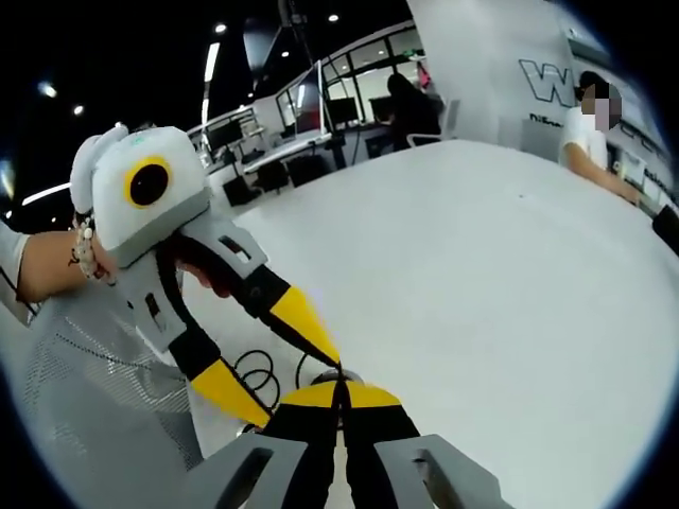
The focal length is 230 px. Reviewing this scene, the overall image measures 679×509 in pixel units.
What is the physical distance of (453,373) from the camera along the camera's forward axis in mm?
138

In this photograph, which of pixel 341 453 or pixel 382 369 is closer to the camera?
pixel 341 453

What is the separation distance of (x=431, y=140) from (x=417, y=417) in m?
1.762

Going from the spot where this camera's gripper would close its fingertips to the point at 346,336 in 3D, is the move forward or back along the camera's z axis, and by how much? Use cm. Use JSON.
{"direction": "forward", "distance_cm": 6.1}

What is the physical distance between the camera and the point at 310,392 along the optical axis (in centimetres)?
8.5

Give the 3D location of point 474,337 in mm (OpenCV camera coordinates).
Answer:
(108, 56, 154)

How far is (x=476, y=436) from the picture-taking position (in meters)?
0.096

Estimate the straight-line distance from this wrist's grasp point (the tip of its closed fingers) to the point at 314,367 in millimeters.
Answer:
54

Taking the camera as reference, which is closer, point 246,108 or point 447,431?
point 447,431

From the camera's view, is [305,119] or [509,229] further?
[305,119]

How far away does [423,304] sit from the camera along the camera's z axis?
0.193 meters

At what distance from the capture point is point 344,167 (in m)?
0.724

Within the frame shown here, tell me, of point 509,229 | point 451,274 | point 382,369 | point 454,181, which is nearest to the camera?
point 382,369

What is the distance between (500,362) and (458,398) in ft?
0.148

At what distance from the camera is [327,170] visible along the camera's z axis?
1.945 metres

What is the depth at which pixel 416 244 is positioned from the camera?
26.3cm

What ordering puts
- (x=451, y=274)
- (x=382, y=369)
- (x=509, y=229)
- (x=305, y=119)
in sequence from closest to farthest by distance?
1. (x=382, y=369)
2. (x=451, y=274)
3. (x=509, y=229)
4. (x=305, y=119)

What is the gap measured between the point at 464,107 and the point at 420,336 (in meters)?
2.168

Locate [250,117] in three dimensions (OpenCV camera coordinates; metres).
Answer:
(-2.126, -3.544, 4.038)

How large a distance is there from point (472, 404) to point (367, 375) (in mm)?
82

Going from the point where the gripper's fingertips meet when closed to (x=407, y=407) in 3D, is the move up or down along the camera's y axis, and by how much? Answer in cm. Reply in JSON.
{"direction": "down", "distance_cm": 3.3}

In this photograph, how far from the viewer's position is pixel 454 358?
0.481 ft

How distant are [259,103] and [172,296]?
19.015 feet

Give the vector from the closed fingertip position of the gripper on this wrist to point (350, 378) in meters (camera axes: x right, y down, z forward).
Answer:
(0.001, 0.009, 0.009)

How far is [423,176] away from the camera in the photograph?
0.445 m

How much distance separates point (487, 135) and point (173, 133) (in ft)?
7.111

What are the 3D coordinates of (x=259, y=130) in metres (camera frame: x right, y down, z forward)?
(-1.461, -2.442, 3.227)
